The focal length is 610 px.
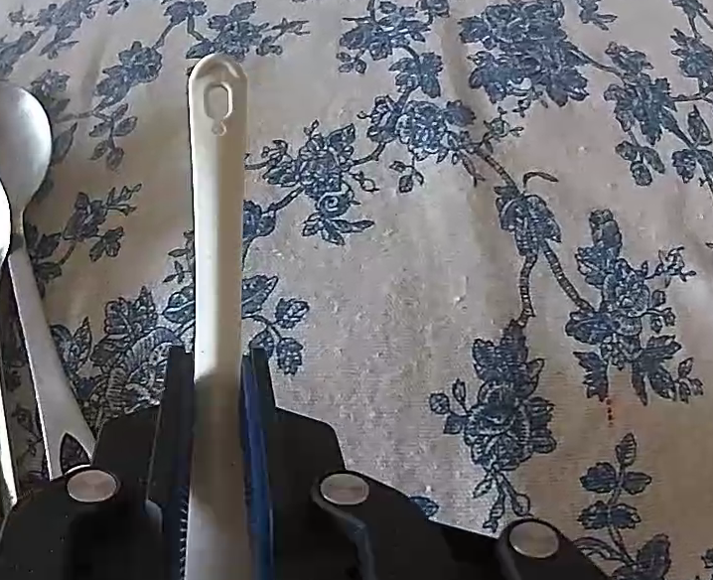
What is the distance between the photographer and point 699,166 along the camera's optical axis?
0.18m

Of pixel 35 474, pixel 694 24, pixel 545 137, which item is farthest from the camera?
pixel 694 24

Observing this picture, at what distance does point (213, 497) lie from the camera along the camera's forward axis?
0.337ft

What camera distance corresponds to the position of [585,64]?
20.8 centimetres

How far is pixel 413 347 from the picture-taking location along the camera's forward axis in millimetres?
155

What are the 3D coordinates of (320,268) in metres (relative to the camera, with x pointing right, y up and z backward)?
(-0.010, 0.006, -0.166)

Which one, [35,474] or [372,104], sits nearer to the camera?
[35,474]

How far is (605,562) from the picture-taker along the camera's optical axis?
12.5 cm

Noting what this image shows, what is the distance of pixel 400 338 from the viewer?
15.6 centimetres

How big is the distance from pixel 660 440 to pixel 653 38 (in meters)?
0.16

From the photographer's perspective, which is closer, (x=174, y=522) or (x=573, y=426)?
(x=174, y=522)

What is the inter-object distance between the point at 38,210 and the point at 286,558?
0.15m

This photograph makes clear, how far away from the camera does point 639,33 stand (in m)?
0.22

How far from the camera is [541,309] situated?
159 millimetres

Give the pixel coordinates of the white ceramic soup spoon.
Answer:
(214, 186)

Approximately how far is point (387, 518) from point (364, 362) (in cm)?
7.4

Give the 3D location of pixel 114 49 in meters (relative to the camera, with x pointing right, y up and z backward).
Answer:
(-0.096, 0.098, -0.221)

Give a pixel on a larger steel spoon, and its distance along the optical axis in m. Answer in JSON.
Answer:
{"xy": [15, 143], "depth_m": 0.170}

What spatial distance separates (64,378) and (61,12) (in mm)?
189
